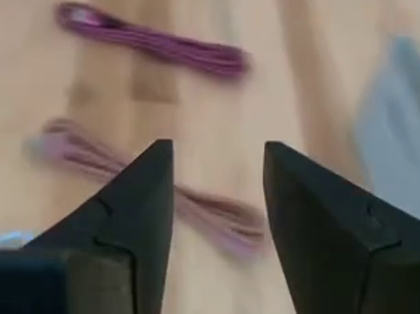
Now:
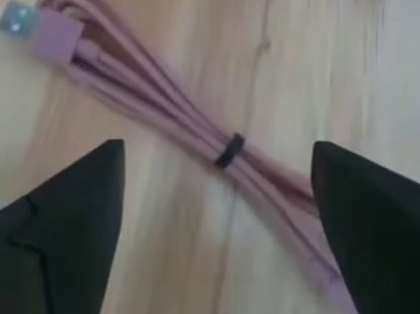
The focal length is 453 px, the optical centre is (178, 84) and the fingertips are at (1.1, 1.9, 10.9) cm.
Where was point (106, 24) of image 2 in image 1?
[80, 135]
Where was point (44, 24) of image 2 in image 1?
[47, 141]
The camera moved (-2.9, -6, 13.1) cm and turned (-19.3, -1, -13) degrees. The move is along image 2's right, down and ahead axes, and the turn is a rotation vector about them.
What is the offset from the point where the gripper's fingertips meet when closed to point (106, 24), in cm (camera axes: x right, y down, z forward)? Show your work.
Match in image 1: (80, 135)
Lens distortion: small
Corrected for the turn = (80, 135) rotated by (19.3, 1, 13) degrees = (94, -42)
Disparity in y = -42 − 24 = -66 px
Pixels from centre = -42 − 84 = -126 px
Depth = (focal length × move down − pixels from centre × move ahead) / disparity = (453 × (-6) − (-126) × 13.1) / (-66) = (-2718 − (-1650.6)) / (-66) = -1067.4 / (-66) = 16.2 cm
Right of the camera = (x − centre x) × depth / focal length = (106 − 178) × 16.2 / 453 = -2.6 cm
Down from the camera = (y − centre y) × depth / focal length = (24 − 84) × 16.2 / 453 = -2.1 cm
Offset = (right, down, depth) − fingertips = (-2.6, -2.1, 16.2) − (1.1, 1.9, 10.9) = (-3.7, -4.0, 5.3) cm
Between the fingers? no
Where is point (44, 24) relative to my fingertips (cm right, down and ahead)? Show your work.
Match in image 1: (47, 141)
Lens distortion: small
Corrected for the turn = (47, 141) rotated by (19.3, 1, 13) degrees = (60, -43)
Disparity in y = -43 − 24 = -67 px
Pixels from centre = -43 − 84 = -127 px
Depth = (focal length × move down − pixels from centre × move ahead) / disparity = (453 × (-6) − (-127) × 13.1) / (-67) = (-2718 − (-1663.7)) / (-67) = -1054.3 / (-67) = 15.7 cm
Right of the camera = (x − centre x) × depth / focal length = (44 − 178) × 15.7 / 453 = -4.6 cm
Down from the camera = (y − centre y) × depth / focal length = (24 − 84) × 15.7 / 453 = -2.1 cm
Offset = (right, down, depth) − fingertips = (-4.6, -2.1, 15.7) − (1.1, 1.9, 10.9) = (-5.7, -4.0, 4.8) cm
Between the fingers? no
